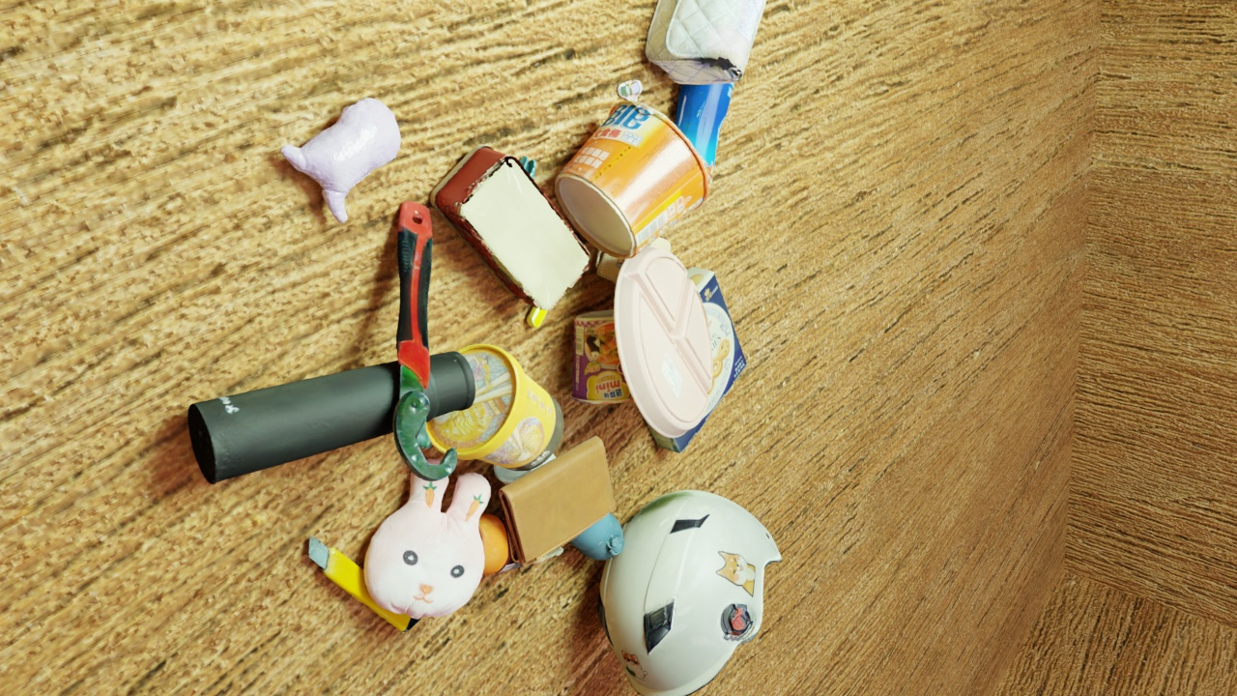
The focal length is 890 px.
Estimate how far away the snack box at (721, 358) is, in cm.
119.9
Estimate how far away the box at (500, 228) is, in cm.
90.7
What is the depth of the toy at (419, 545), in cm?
91.3
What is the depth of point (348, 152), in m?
0.763
